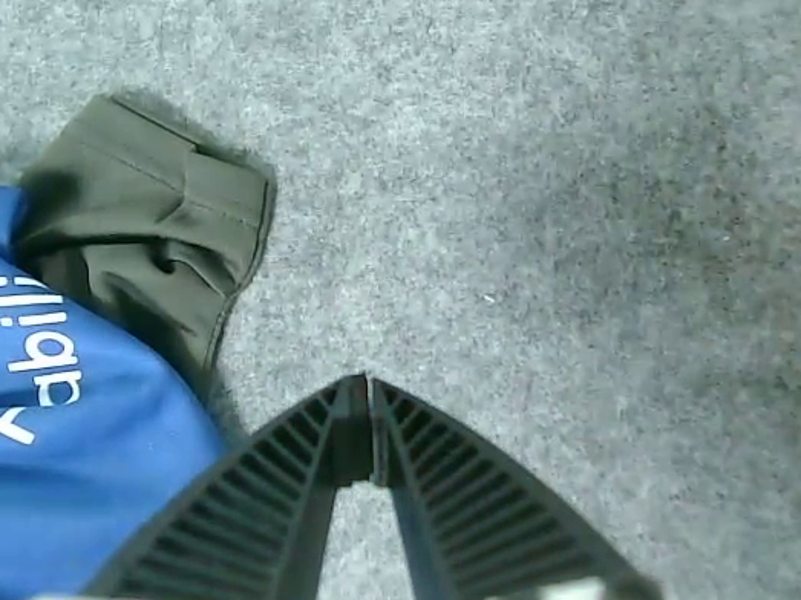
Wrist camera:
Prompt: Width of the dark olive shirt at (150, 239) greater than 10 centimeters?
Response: no

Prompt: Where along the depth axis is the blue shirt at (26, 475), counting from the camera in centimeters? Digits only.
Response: 19.9

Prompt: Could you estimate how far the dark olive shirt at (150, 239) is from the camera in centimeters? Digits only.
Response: 22.2

